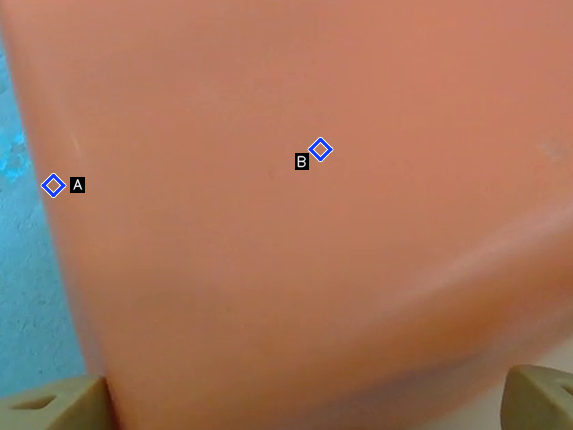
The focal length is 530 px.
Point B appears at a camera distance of 9.1 cm.
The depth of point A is 9.3 cm.
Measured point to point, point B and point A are 4.6 cm apart.
